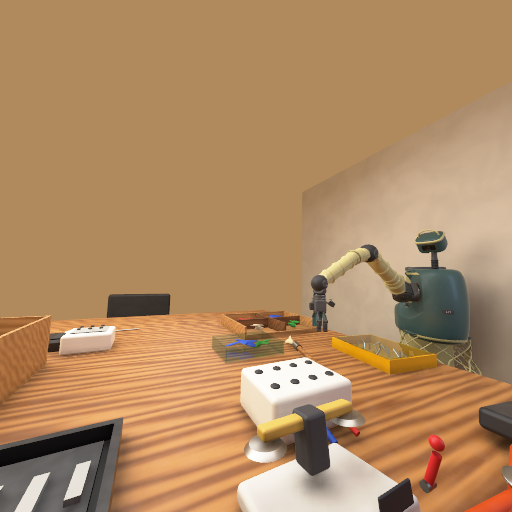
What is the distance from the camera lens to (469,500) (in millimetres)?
423

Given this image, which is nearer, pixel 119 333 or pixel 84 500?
pixel 84 500

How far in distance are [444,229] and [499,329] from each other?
2.722 feet

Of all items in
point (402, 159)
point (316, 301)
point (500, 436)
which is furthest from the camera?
point (402, 159)

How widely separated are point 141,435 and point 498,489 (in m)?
0.808

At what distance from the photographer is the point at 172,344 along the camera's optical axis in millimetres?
1336

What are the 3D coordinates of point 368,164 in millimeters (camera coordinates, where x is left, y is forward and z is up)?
(-1339, 2598, 1089)

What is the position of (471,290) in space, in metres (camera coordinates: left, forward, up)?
(-1.684, 1.706, -0.270)

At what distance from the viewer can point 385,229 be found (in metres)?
2.360

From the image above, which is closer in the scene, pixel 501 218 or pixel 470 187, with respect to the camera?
pixel 501 218

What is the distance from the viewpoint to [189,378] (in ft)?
2.948

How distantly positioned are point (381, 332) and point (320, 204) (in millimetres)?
1898

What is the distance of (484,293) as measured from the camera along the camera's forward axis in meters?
1.640

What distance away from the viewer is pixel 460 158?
1.820 metres

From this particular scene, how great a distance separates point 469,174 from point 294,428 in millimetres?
2352

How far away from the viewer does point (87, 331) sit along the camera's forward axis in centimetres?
119.3

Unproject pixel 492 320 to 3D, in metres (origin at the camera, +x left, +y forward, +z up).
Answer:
(-1.726, 1.593, -0.471)

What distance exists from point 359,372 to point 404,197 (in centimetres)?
194.3

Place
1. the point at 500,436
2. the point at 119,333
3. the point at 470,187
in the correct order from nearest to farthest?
the point at 500,436, the point at 119,333, the point at 470,187

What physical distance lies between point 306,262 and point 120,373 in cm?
294.4

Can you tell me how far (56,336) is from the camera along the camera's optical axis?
4.105 feet

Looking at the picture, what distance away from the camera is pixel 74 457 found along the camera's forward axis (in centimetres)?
47.7

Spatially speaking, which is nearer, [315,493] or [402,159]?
[315,493]
